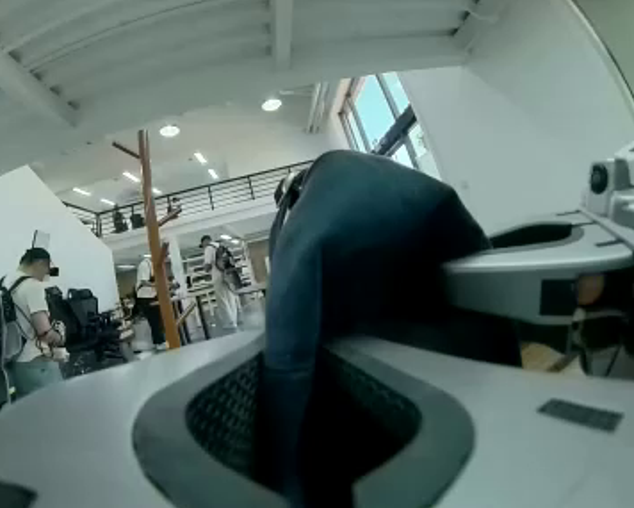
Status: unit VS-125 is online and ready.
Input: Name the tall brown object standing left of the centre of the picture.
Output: It is a brown wooden post with short branch-like pegs.
Input: Which is further into the scene, the surface at (81, 327) or the pole located at (152, 241)?
Output: surface at (81, 327)
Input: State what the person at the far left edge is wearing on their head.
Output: A dark cap.
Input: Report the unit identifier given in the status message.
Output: The unit identifier is VS-125.
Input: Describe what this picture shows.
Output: A dark blue piece of fabric hangs into a dark opening in a pale grey surface, inside a bright white hall with a few people, a railed balcony and a tall window.
